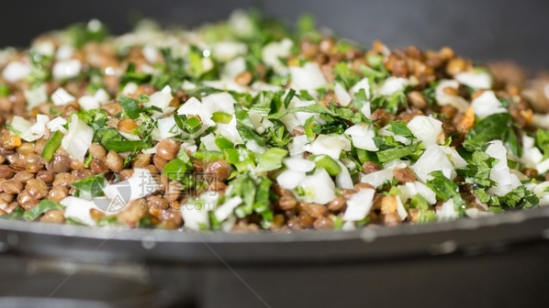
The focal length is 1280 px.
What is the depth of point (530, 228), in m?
0.348
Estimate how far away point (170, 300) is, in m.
0.348
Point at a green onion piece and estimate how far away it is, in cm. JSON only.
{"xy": [397, 153], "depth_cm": 42.2}
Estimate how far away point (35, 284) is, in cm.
35.2
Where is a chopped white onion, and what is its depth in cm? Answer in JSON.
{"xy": [500, 170], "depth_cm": 43.1}
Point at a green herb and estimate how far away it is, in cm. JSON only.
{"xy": [252, 197], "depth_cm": 39.0}
